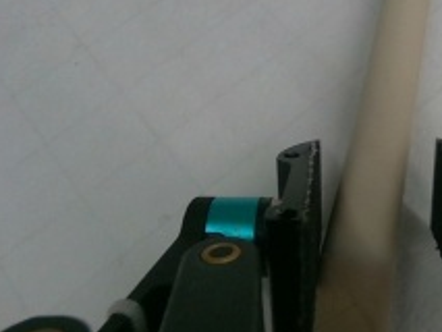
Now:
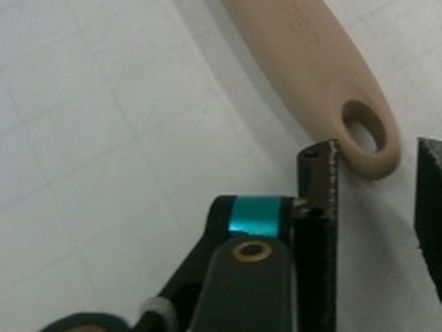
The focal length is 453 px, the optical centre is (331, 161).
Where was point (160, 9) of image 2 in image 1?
out of view
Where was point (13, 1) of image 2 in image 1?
out of view
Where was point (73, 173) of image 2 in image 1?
out of view
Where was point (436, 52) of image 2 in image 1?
out of view
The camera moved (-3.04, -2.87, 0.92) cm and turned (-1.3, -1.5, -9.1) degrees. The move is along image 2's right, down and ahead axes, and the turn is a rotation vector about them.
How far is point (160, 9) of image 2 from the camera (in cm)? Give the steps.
In image 1: out of view, so can't triangulate
Depth by eye ≈ 13.2 cm
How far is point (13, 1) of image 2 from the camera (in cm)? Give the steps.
In image 1: out of view, so can't triangulate
Depth by eye ≈ 13.3 cm
